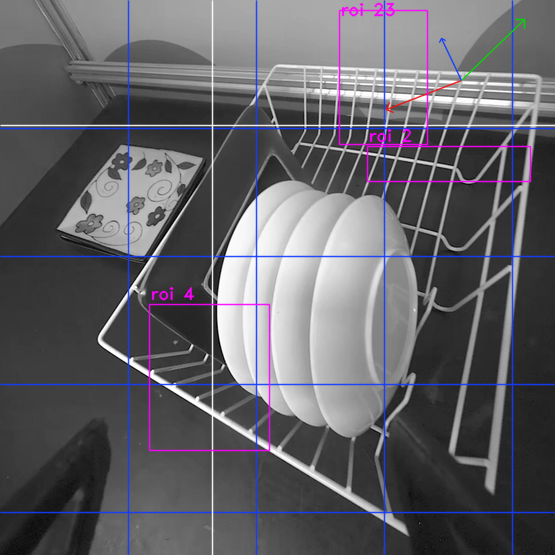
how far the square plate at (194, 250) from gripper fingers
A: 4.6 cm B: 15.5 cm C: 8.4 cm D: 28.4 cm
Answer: B: 15.5 cm
